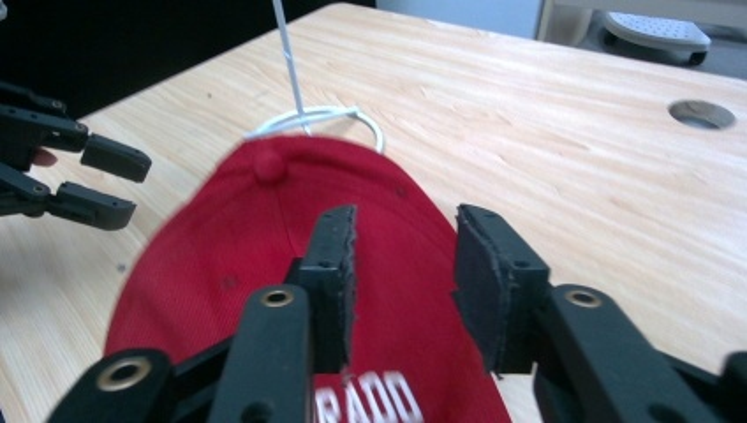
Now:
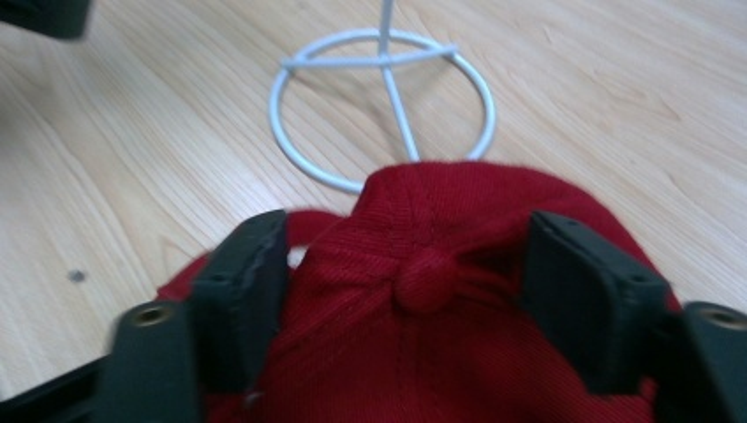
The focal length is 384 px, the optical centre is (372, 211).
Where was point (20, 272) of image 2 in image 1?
[87, 271]
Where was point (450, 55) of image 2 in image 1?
[354, 114]
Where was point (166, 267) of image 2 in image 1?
hidden
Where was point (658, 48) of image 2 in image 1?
[499, 86]
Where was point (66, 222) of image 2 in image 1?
[112, 243]
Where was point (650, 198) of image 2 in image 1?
[486, 170]
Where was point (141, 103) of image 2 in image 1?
[157, 174]
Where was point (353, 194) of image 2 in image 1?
hidden
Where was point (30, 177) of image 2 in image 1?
hidden
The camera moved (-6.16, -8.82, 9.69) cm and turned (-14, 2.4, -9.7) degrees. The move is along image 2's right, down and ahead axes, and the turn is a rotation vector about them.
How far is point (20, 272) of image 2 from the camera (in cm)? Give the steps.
In image 1: (87, 271)
Lens distortion: small
Corrected for the turn = (87, 271) rotated by (14, -2.4, 9.7) degrees = (61, 125)
Parallax in y = 125 - 272 = -147 px
Pixels from centre = 125 - 211 = -86 px
Depth = (focal length × move down - pixels from centre × move ahead) / parallax = (384 × (-8.82) - (-86) × 9.69) / (-147) = (-3386.88 - (-833.34)) / (-147) = -2553.54 / (-147) = 17.4 cm
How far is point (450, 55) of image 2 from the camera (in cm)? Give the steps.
In image 1: (354, 114)
Lens distortion: small
Corrected for the turn = (354, 114) rotated by (14, -2.4, 9.7) degrees = (362, 2)
Parallax in x = 362 - 450 = -88 px
Pixels from centre = 362 - 372 = -10 px
Depth = (focal length × move right - pixels from centre × move ahead) / parallax = (384 × (-6.16) - (-10) × 9.69) / (-88) = (-2365.44 - (-96.9)) / (-88) = -2268.54 / (-88) = 25.8 cm
